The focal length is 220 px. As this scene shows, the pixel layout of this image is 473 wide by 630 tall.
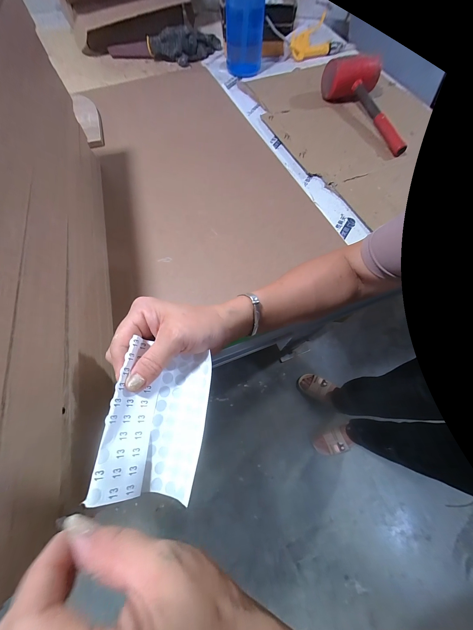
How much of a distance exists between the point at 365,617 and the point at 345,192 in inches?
58.62

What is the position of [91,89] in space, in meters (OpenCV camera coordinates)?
(-0.414, -0.647, 0.633)

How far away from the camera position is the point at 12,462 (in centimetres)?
13.8

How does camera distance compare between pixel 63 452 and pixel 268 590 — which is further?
pixel 268 590

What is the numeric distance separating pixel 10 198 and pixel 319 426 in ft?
4.138

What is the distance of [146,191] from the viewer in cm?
45.8

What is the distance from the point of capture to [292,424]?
1.090 metres

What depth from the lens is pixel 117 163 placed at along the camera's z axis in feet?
1.613

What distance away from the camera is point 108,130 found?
0.635 m

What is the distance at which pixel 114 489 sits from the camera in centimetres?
15.9

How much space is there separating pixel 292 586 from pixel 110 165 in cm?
153.8

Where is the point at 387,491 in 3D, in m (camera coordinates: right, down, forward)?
(0.681, 0.793, 0.995)

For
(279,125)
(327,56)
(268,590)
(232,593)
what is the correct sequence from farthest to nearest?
(268,590) → (327,56) → (279,125) → (232,593)

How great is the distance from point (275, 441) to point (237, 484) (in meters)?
0.247

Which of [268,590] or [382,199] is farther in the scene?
[268,590]

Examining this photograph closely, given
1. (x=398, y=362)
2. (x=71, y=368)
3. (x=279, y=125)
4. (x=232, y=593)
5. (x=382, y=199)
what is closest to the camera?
(x=232, y=593)

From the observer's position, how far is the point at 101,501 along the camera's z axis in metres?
0.152

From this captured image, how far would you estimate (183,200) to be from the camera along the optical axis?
0.441 metres

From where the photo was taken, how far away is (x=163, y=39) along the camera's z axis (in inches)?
26.71

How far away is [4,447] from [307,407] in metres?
1.164

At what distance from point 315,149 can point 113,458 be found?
0.685 metres

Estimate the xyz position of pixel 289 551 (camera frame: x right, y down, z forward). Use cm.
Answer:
(21.9, 97.9, 91.5)

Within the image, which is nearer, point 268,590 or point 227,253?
point 227,253
